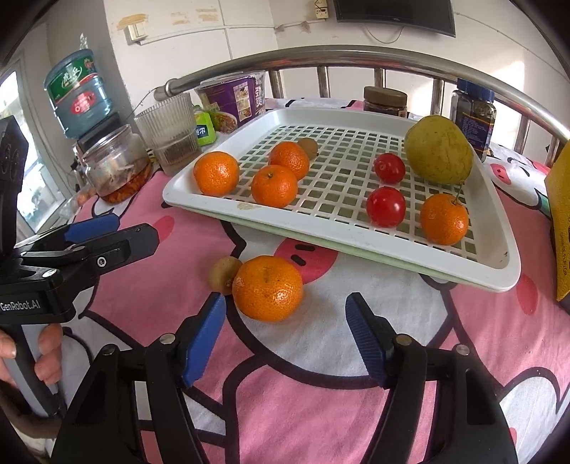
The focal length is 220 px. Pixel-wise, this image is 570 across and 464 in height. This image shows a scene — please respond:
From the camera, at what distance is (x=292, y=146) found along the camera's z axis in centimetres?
18.1

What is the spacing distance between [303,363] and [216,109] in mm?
373

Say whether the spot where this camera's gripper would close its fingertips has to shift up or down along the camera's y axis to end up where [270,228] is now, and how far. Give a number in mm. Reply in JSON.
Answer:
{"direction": "up", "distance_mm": 43}

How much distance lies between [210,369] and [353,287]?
0.106m

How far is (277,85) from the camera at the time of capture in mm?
488

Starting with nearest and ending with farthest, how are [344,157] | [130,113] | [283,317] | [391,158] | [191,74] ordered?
[283,317] < [391,158] < [344,157] < [191,74] < [130,113]

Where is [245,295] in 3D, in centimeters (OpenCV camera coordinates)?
(-2.1, 3.0, 11.4)

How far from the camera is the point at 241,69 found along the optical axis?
0.470 m

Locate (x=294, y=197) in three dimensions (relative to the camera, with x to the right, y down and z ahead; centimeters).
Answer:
(0.8, -3.2, 16.8)

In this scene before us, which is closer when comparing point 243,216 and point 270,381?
point 270,381

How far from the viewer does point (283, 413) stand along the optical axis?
90 mm

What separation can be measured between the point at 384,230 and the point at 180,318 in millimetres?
160

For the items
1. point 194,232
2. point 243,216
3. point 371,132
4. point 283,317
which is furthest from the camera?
point 371,132

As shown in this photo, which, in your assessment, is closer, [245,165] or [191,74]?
[245,165]

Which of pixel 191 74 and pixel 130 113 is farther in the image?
pixel 130 113

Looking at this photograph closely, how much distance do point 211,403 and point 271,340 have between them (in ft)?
0.181

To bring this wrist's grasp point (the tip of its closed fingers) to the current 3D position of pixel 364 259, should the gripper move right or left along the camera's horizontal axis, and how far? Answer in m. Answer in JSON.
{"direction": "right", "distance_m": 0.057}

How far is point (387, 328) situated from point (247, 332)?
84mm

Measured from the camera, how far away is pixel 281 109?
0.313 metres

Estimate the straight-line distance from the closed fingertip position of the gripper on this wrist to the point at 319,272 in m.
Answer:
0.033

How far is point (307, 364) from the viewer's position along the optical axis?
108mm

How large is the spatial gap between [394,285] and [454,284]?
0.050 metres

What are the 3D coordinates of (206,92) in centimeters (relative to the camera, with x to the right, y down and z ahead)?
(-12.6, -23.9, 28.6)

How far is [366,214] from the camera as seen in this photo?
0.161 meters

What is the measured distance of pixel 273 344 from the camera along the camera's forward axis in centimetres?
11.9

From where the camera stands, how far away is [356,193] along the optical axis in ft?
0.593

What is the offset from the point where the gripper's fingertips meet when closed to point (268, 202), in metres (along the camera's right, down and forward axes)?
(-0.013, -0.063, 0.032)
